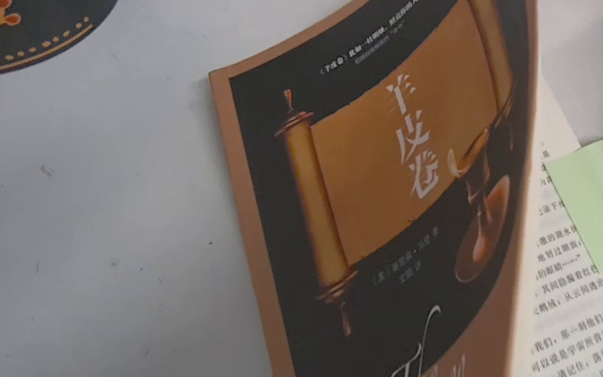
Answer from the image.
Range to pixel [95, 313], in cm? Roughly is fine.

23cm

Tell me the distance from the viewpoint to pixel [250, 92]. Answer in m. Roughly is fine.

0.25m

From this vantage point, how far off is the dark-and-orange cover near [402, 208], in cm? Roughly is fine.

18cm

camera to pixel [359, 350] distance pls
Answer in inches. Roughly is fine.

7in

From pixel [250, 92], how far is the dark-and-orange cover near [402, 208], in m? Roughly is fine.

0.10m

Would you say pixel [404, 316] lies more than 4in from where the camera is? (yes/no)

yes

